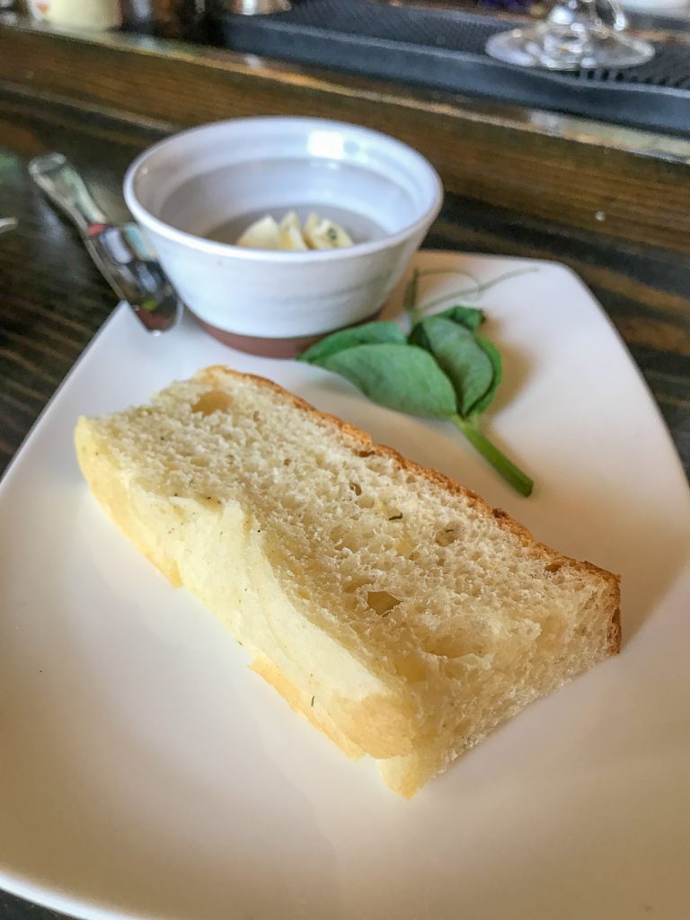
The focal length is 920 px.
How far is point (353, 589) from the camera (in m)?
0.191
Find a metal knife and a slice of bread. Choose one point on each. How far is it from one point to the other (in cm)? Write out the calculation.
Metal knife: pixel (111, 245), depth ≈ 27.5 cm
Slice of bread: pixel (349, 570), depth ≈ 19.4 cm
Offset in the image plane ≈ 11.2 cm
Depth offset = 27.5 − 19.4 = 8.1 cm
Total distance = √(offset in the image plane² + depth offset²) = √(11.2² + 8.1²) = 13.8 cm
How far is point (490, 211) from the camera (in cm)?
33.9
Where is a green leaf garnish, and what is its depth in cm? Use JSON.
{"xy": [427, 368], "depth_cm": 23.7}
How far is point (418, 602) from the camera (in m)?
0.187
